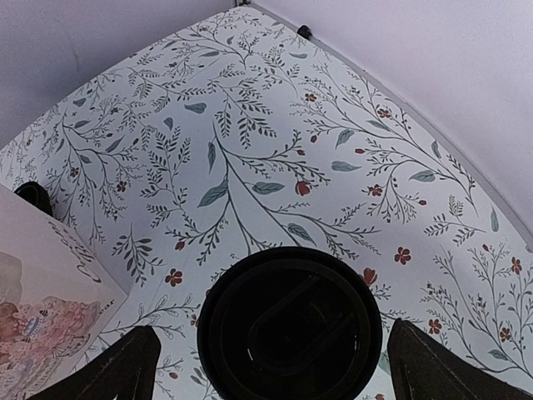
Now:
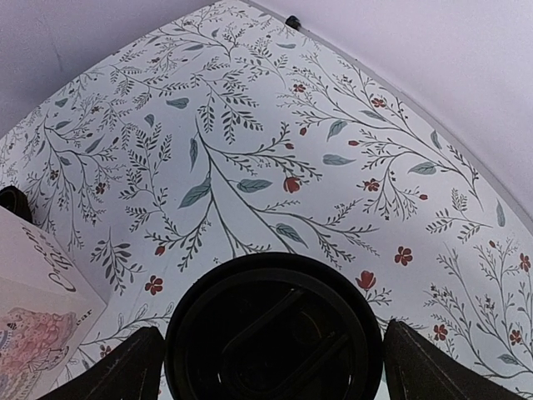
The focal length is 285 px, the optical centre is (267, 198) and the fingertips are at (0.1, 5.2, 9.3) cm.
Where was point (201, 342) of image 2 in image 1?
[232, 320]
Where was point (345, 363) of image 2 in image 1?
[350, 338]
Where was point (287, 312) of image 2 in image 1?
[305, 294]
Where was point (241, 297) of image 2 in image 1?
[266, 281]
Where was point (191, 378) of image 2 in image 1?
[221, 350]
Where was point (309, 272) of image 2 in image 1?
[324, 262]
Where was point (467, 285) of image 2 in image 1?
[461, 284]
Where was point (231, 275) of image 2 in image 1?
[260, 264]
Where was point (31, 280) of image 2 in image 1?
[63, 271]
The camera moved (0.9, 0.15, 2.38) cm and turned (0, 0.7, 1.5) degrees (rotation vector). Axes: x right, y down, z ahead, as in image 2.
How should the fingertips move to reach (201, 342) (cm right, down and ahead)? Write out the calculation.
Same point in image 1: (232, 320)
Lens distortion: too large to triangulate
Depth by eye ≈ 9.3 cm
Right of the camera ≈ -2.4 cm
Down from the camera ≈ 5.3 cm
From the fingertips = (right, down, depth) - fingertips = (-2.4, 5.3, 9.3) - (0.1, 5.2, 9.3) = (-2.5, 0.1, 0.0) cm
Between the fingers? maybe
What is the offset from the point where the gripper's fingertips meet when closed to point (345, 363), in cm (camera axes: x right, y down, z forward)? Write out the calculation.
Same point in image 1: (350, 338)
Lens distortion: too large to triangulate
Depth by eye ≈ 8.5 cm
Right of the camera ≈ 2.7 cm
Down from the camera ≈ 5.8 cm
From the fingertips = (right, down, depth) - fingertips = (2.7, 5.8, 8.5) - (0.1, 5.2, 9.3) = (2.6, 0.6, -0.8) cm
Between the fingers? maybe
